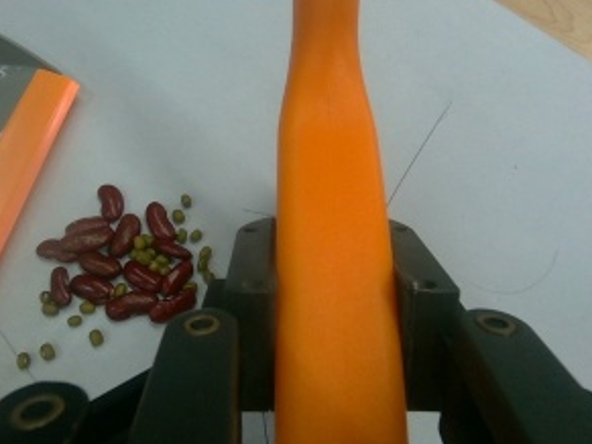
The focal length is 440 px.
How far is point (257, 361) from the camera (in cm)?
7.9
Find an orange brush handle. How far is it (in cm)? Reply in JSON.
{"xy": [340, 398], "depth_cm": 7.3}
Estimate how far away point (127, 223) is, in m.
0.163
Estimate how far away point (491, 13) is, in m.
0.254
